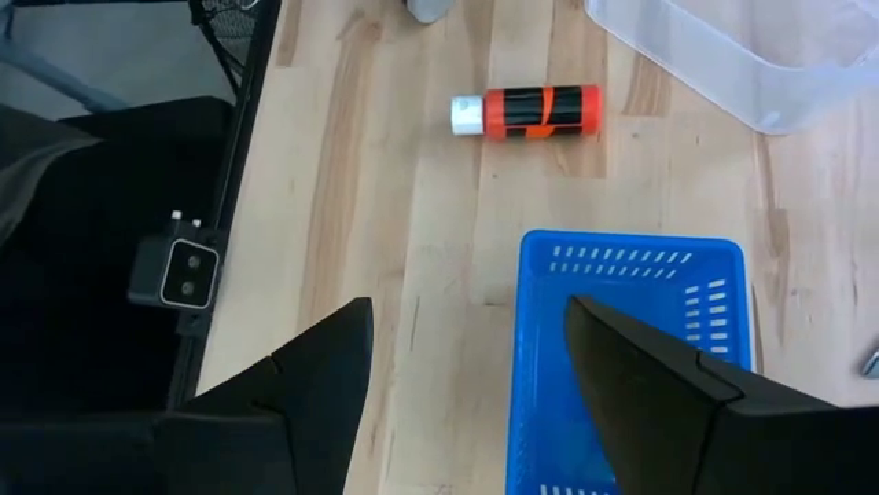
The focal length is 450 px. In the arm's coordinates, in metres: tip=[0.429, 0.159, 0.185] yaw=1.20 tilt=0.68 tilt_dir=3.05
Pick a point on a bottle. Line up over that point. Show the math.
Bottle: at (523, 112)
Where the gripper would land: (512, 350)
Offset right in the image ≈ 0.013 m
Offset up in the image ≈ 0.154 m
Image right, in the arm's axes = (cos(yaw), sin(yaw)) = (cos(1.20), sin(1.20)) = (0.362, 0.932)
Image up, in the arm's axes = (-sin(yaw), cos(yaw)) = (-0.932, 0.362)
Move = offset right × image right + offset up × image up = 0.013 × (0.362, 0.932) + 0.154 × (-0.932, 0.362) = (-0.139, 0.068) m
Goal = tip + move = (0.429, 0.159) + (-0.139, 0.068) = (0.290, 0.227) m
Distance to move = √((-0.139)² + 0.068²) = 0.155 m
Already lined up (within 0.02 m)? 0.155 ≥ 0.02, so no
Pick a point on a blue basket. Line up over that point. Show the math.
Blue basket: at (669, 279)
Where the gripper would land: (512, 350)
Offset right in the image ≈ 0.095 m
Offset up in the image ≈ 0.045 m
Image right, in the arm's axes = (cos(yaw), sin(yaw)) = (cos(1.20), sin(1.20)) = (0.362, 0.932)
Image up, in the arm's axes = (-sin(yaw), cos(yaw)) = (-0.932, 0.362)
Move = offset right × image right + offset up × image up = 0.095 × (0.362, 0.932) + 0.045 × (-0.932, 0.362) = (-0.008, 0.105) m
Goal = tip + move = (0.429, 0.159) + (-0.008, 0.105) = (0.421, 0.264) m
Distance to move = √((-0.008)² + 0.105²) = 0.105 m
Already lined up (within 0.02 m)? 0.105 ≥ 0.02, so no
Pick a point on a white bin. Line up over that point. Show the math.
White bin: at (783, 70)
Where the gripper would land: (512, 350)
Offset right in the image ≈ 0.162 m
Offset up in the image ≈ 0.157 m
Image right, in the arm's axes = (cos(yaw), sin(yaw)) = (cos(1.20), sin(1.20)) = (0.362, 0.932)
Image up, in the arm's axes = (-sin(yaw), cos(yaw)) = (-0.932, 0.362)
Move = offset right × image right + offset up × image up = 0.162 × (0.362, 0.932) + 0.157 × (-0.932, 0.362) = (-0.088, 0.208) m
Goal = tip + move = (0.429, 0.159) + (-0.088, 0.208) = (0.341, 0.367) m
Distance to move = √((-0.088)² + 0.208²) = 0.226 m
Already lined up (within 0.02 m)? 0.226 ≥ 0.02, so no
